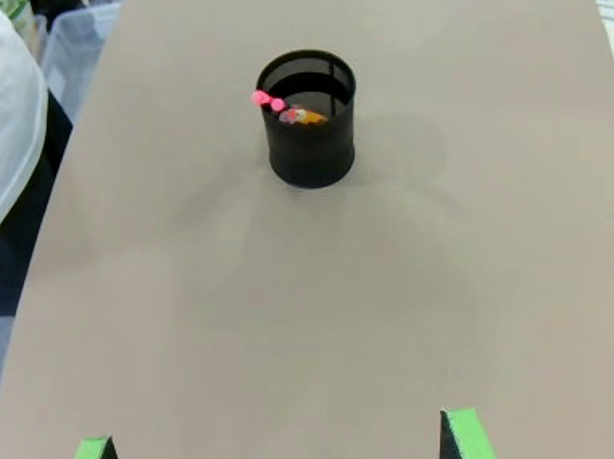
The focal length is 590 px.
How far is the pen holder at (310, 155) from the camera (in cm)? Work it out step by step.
True span ≈ 12.4 cm
Edges: (306, 50), (306, 187)
Span in pixels = 187 - 50 = 137 px
Distance = focal length · true span / span in pixels = 590 · 12.4 / 137 = 53.4 cm
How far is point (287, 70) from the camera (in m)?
0.485
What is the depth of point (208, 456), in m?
0.459
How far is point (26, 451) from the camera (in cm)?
47.2
